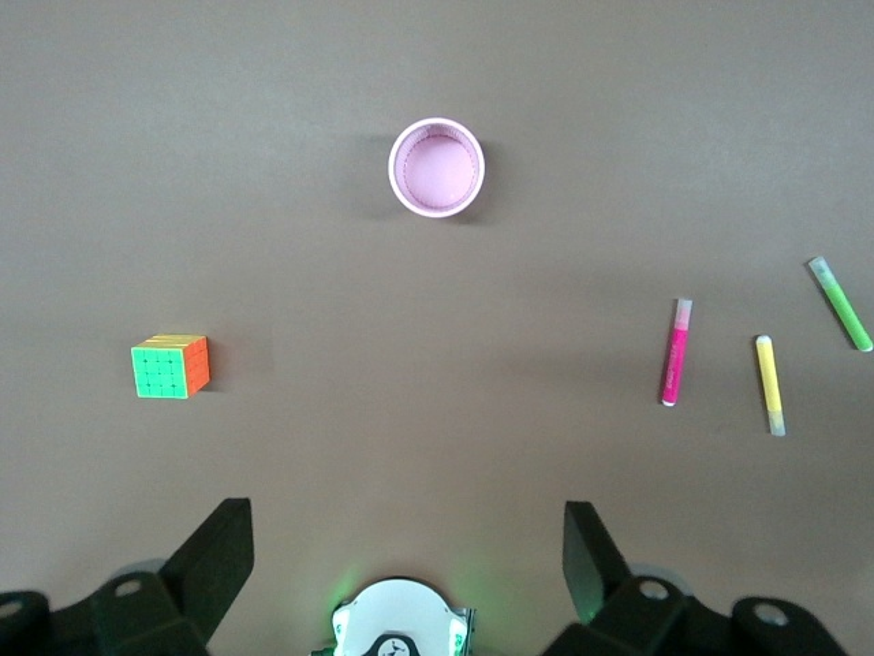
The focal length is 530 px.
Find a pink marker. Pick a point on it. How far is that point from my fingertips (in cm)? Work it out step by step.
Where the fingertips would meet: pixel (407, 534), depth ≈ 16.4 cm
Pink marker: pixel (684, 304), depth ≈ 61.0 cm
Ahead = object depth − fingertip depth = 61.0 − 16.4 = 44.6 cm
Right of the fingertips ≈ 29.2 cm
Down from the fingertips ≈ -9.7 cm
Distance = √(ahead² + right² + down²) = √(44.6² + 29.2² + (-9.7)²) = 54.2 cm
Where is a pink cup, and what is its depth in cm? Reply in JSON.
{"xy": [434, 160], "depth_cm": 56.6}
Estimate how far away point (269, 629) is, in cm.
75.7
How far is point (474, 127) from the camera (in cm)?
57.0
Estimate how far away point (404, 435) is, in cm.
66.8
